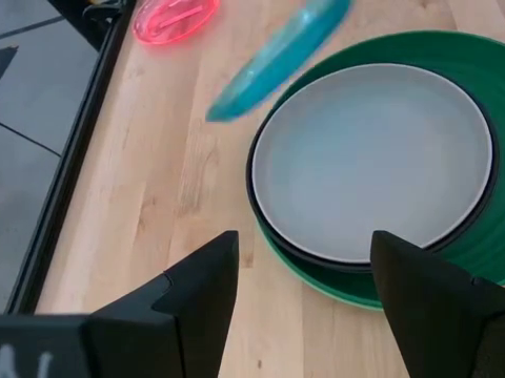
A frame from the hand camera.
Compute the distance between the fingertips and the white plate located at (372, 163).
20.1 centimeters.

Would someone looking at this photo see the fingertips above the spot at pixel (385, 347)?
Yes.

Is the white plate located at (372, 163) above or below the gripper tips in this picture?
Above.

